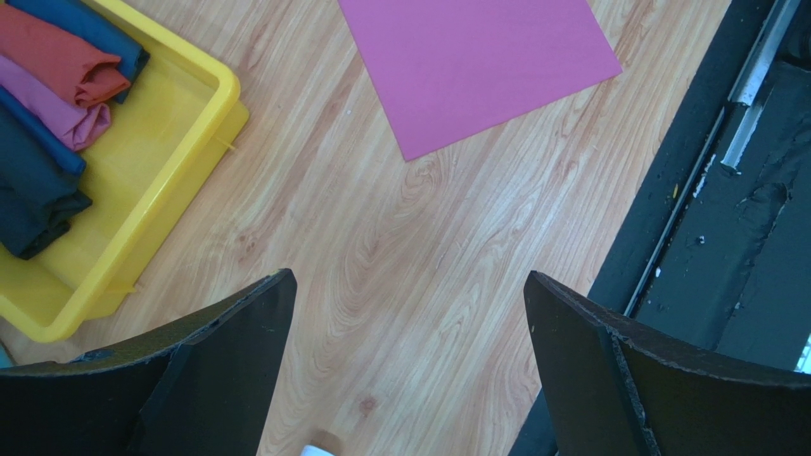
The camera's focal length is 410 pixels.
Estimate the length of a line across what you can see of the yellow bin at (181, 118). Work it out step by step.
True size ~ 24.1 cm
Opposite edges: (72, 333), (174, 34)
Size in the image = sqrt((174 - 72)**2 + (333 - 34)**2) = 316 px
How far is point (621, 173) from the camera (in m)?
0.34
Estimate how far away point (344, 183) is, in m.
0.36
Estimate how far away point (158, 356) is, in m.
0.07
